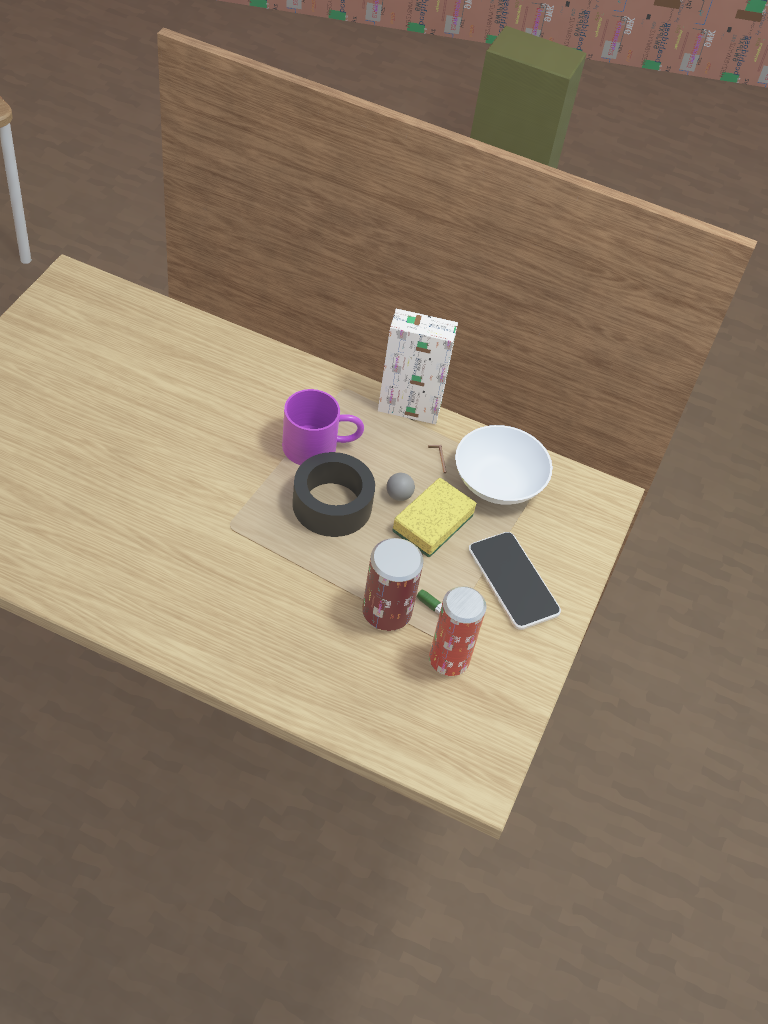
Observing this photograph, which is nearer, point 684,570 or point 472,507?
point 472,507

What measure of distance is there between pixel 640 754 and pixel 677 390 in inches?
34.83

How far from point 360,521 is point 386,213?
644mm

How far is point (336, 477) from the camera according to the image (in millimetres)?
1740

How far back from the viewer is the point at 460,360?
225.1 centimetres

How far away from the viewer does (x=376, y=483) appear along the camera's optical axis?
5.774ft

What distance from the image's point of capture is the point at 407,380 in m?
1.78

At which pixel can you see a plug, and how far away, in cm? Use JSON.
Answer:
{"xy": [429, 601], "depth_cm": 163.1}

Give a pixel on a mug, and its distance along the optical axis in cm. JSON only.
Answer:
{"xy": [314, 416], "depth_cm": 179.2}

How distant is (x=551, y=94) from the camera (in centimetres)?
320.0

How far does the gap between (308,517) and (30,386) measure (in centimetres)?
47.2

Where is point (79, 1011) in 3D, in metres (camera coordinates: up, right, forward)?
(-0.878, -0.535, 2.182)

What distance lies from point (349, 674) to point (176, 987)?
977mm

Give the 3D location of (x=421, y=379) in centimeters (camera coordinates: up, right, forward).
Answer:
(18.9, 5.4, 177.3)

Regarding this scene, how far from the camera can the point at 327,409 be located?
1769 mm

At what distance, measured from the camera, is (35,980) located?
2206mm

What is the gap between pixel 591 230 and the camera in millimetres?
1932

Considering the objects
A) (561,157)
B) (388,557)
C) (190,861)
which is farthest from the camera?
(561,157)

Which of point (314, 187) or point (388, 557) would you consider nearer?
point (388, 557)
